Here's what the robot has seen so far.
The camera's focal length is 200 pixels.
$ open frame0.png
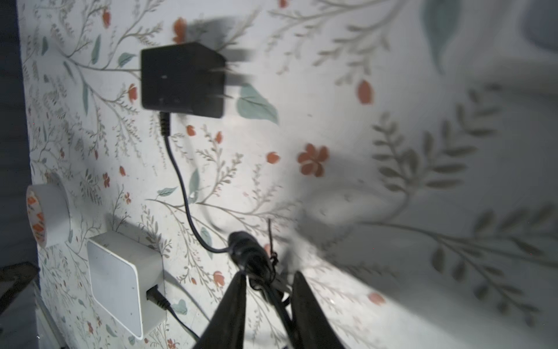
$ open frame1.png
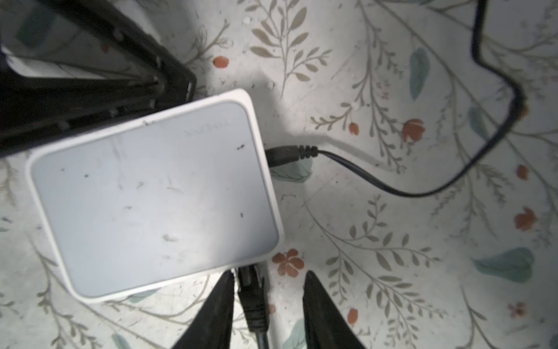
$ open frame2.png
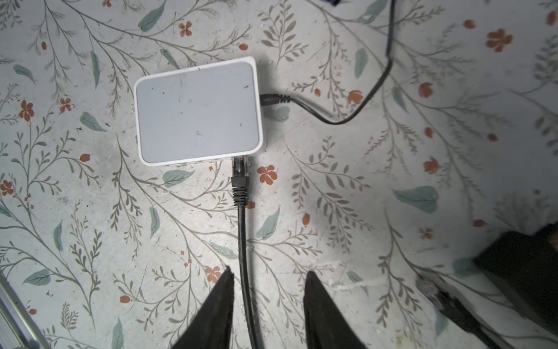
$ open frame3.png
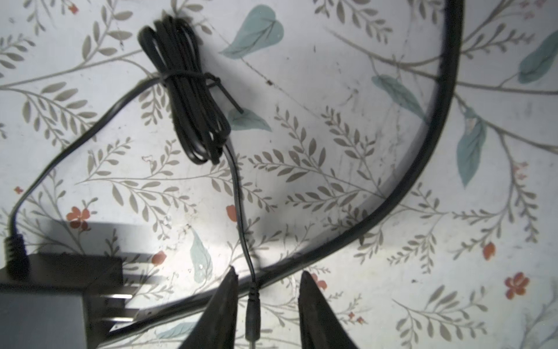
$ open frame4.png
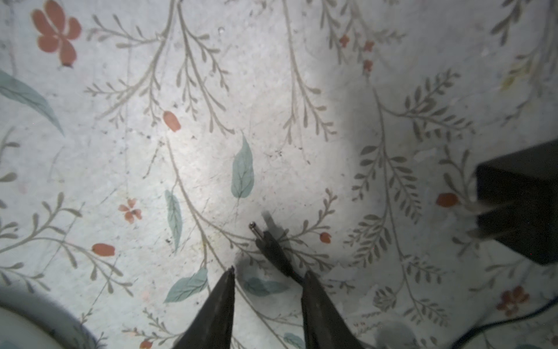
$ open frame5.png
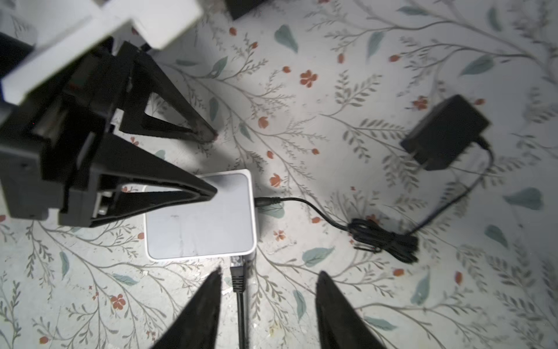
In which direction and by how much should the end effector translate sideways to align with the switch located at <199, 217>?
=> The lateral offset of the switch located at <199, 217> from the gripper fingertips is 0.060m left.
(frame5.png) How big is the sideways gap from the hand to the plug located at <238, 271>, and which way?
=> The left/right gap between the gripper fingers and the plug located at <238, 271> measures 0.026m left.
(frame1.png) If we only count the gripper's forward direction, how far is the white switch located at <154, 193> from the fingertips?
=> Depth-wise, along the approach, the white switch located at <154, 193> lies in front of the fingers by 0.011m.
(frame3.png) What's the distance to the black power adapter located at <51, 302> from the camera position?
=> The camera's distance to the black power adapter located at <51, 302> comes out to 0.088m.
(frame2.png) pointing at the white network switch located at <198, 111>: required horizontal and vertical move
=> The horizontal and vertical correction to target the white network switch located at <198, 111> is 0.055m left and 0.056m up.
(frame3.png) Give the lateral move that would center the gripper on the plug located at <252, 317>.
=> Measured left/right from the fingertips, the plug located at <252, 317> sits 0.007m left.
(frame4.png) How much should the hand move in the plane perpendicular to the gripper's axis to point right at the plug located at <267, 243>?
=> Depth aside, aligning with the plug located at <267, 243> needs a move of 0.000m right and 0.013m up.
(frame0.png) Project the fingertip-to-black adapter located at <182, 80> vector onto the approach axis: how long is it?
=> Measured along the approach axis, the fingertips are short of the black adapter located at <182, 80> by 0.056m.
